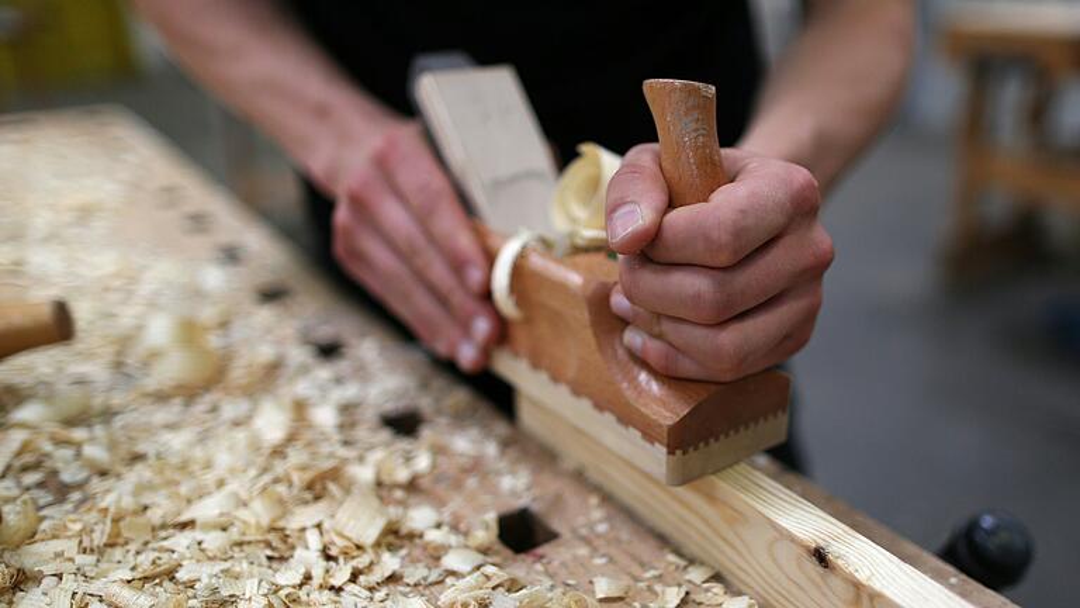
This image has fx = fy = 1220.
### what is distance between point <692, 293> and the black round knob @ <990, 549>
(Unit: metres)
About 0.184 metres, straight-line.

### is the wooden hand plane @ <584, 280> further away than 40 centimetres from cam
yes

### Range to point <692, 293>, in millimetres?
Around 508 millimetres.

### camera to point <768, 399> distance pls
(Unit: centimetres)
Maybe 55.1 centimetres.

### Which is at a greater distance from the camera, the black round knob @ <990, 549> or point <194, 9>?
That's point <194, 9>.

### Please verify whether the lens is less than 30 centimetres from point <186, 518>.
no

